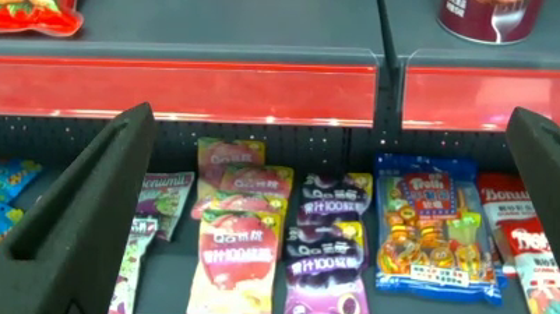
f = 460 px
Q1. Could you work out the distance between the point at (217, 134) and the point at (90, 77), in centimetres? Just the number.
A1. 43.6

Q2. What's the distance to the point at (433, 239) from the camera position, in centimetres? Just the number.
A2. 60.9

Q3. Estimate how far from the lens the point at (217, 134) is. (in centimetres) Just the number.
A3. 73.8

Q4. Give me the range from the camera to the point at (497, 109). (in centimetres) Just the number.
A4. 28.8

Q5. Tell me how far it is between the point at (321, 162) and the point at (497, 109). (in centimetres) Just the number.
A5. 45.6

